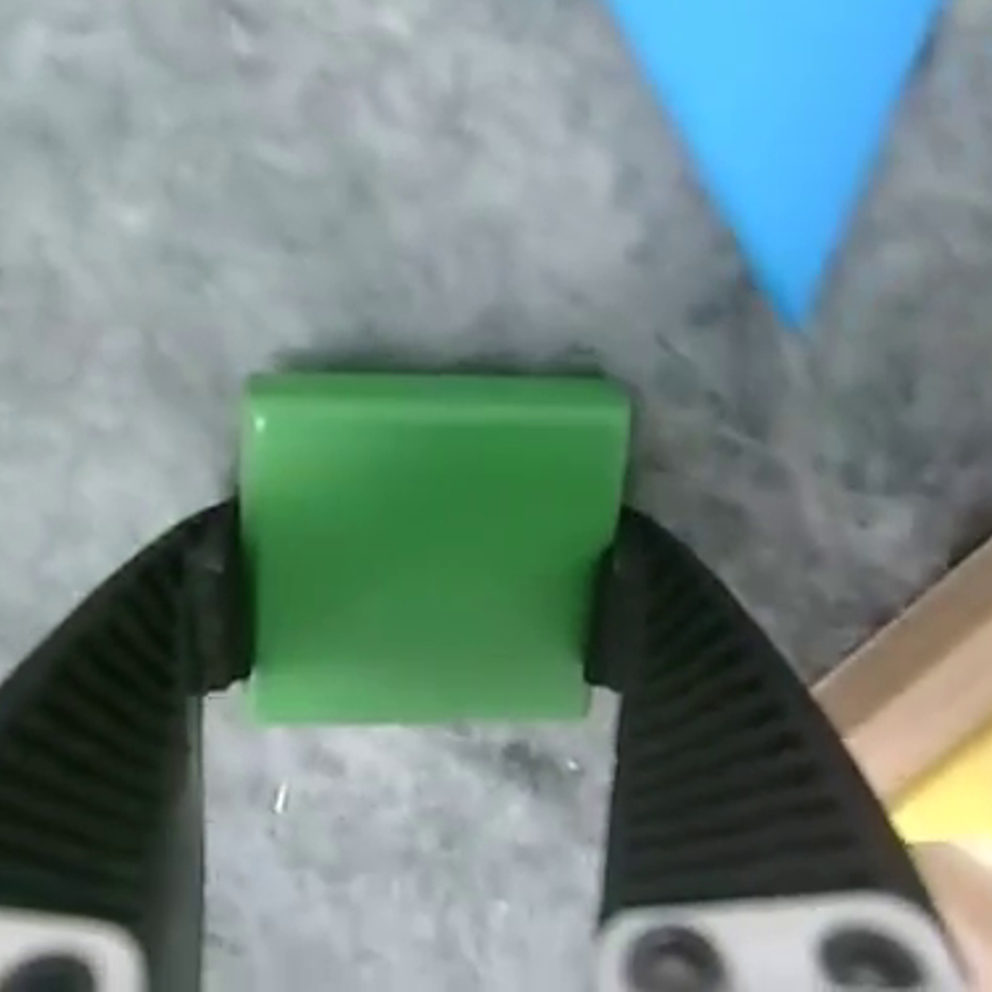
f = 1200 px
the green square at (426,515) grip opening - 3cm
the blue triangle at (776,1) distance to camera - 9cm
the green square at (426,515) distance to camera - 11cm
the green square at (426,515) to the blue triangle at (776,1) dist - 5cm
